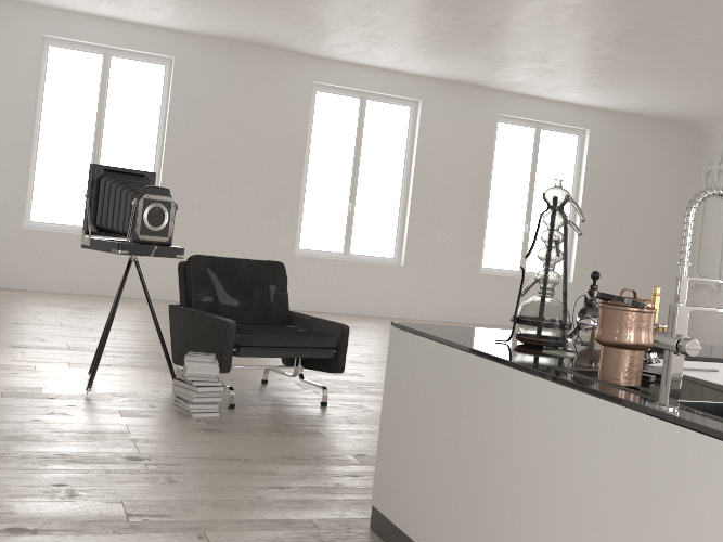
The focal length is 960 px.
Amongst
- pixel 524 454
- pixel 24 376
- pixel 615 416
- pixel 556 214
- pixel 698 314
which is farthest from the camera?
pixel 698 314

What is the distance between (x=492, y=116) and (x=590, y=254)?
2965 mm

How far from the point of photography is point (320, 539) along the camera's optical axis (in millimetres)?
3916

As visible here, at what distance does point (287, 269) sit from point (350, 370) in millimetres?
5854

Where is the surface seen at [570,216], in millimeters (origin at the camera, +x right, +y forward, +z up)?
(3585, 16207, 938)

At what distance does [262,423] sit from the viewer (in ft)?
19.9

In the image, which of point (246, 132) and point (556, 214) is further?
point (246, 132)

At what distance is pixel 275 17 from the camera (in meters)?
12.0

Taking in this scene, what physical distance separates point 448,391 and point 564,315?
0.53m

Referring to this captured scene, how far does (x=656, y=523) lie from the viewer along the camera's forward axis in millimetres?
2323

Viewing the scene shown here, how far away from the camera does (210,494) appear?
4.40 metres

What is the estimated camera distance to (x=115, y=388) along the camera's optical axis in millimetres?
6746

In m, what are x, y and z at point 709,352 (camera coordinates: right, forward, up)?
(1.55, 4.19, -0.37)

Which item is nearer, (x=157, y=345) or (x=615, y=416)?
(x=615, y=416)

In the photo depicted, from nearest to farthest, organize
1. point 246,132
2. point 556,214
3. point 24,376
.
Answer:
point 556,214
point 24,376
point 246,132

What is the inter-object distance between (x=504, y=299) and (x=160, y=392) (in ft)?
32.0

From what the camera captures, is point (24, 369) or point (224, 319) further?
point (24, 369)

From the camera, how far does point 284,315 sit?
24.1 feet

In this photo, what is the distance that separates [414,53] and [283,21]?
2.03 m

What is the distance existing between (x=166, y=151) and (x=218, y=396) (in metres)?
8.20

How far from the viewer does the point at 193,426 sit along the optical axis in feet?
19.0

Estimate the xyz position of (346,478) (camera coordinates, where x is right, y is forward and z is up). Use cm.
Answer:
(-7, 491, -105)

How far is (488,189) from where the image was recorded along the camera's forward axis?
15494 mm
